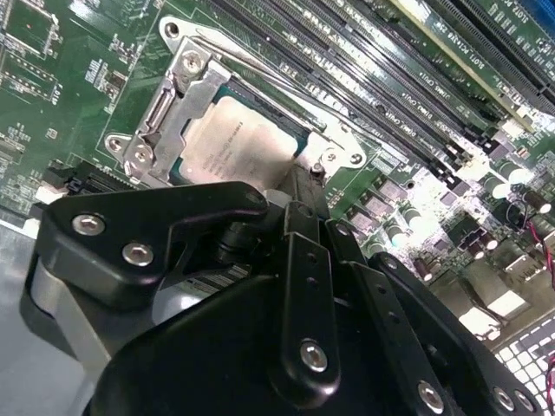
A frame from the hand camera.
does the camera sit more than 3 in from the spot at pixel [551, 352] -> Yes
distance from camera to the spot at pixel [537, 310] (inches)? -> ~6.8 in
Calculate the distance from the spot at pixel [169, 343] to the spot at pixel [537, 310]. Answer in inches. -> ~7.5 in
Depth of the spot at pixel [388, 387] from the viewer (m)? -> ~0.068 m
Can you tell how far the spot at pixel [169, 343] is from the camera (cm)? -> ~6.0 cm
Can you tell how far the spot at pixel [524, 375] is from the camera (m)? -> ~0.166 m
